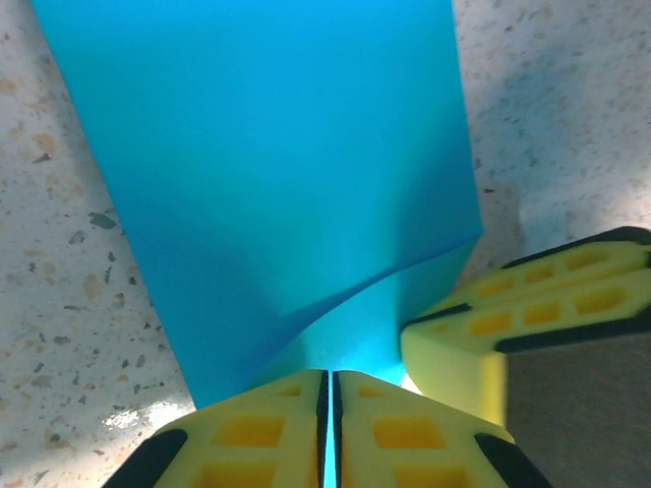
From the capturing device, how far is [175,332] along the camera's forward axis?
0.093 metres

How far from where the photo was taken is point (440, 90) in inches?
4.39

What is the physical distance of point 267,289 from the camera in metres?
0.100

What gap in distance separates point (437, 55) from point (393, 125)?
2.4 cm

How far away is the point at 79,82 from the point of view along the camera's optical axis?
0.077 metres

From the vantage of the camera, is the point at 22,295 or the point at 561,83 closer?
the point at 22,295

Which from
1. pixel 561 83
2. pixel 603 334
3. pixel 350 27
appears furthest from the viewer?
pixel 561 83

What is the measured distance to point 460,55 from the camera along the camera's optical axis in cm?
11.3

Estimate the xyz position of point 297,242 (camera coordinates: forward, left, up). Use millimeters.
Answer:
(102, 7, 0)

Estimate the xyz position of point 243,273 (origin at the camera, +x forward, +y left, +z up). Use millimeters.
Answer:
(97, 20, -7)

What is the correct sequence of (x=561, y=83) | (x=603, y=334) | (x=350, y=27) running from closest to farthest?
(x=603, y=334)
(x=350, y=27)
(x=561, y=83)

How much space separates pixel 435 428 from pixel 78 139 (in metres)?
0.088

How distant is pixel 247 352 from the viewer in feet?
0.332

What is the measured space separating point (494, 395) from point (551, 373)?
0.013 meters

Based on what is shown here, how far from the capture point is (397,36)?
102mm

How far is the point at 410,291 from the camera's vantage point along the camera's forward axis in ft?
0.389

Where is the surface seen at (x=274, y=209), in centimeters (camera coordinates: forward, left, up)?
(9.8, 1.3, 0.8)

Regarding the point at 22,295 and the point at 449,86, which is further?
the point at 449,86

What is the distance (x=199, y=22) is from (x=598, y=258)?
11.2cm

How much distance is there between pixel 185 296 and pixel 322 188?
0.043 metres

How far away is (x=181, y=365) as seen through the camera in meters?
0.095

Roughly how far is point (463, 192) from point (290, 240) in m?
0.057
